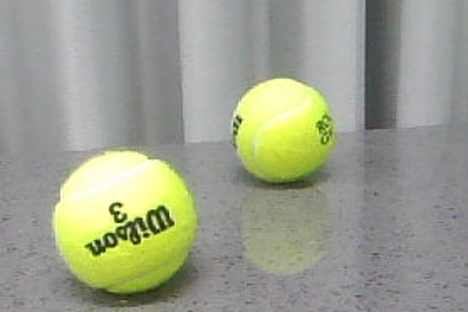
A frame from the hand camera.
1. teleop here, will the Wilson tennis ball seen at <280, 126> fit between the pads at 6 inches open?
yes
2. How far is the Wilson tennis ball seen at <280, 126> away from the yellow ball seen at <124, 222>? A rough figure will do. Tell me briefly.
Best guess: 7 inches.
